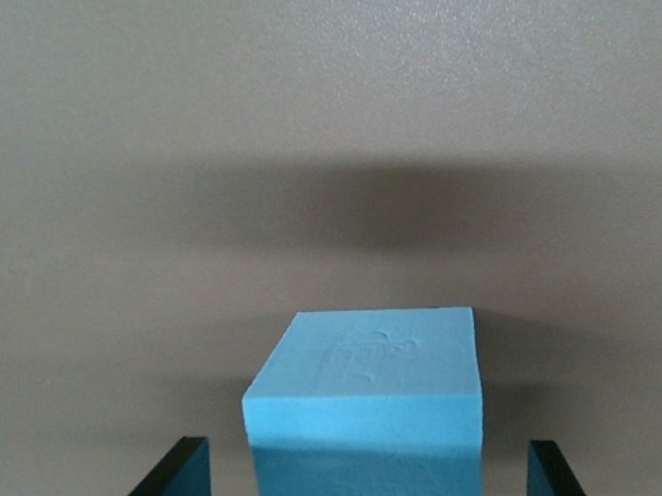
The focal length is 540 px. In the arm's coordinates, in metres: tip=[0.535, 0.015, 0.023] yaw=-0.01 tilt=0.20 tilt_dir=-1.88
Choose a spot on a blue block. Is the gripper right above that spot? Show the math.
Blue block: at (368, 442)
Going straight down, the gripper lands at: (370, 449)
Error right in the picture ≈ 0.003 m
Error up in the picture ≈ 0.023 m
Picture right, in the arm's axes = (cos(yaw), sin(yaw)) = (cos(-0.01), sin(-0.01)) = (1.000, -0.010)
Picture up, in the arm's axes = (-sin(yaw), cos(yaw)) = (0.010, 1.000)
Move = error right * picture right + error up * picture up = 0.003 * (1.000, -0.010) + 0.023 * (0.010, 1.000) = (0.003, 0.023) m
Goal = tip + move = (0.535, 0.015) + (0.003, 0.023) = (0.538, 0.038) m
Distance to move = sqrt(0.003^2 + 0.023^2) = 0.023 m
Lined up (within 0.02 m)? 0.023 >= 0.02, so no
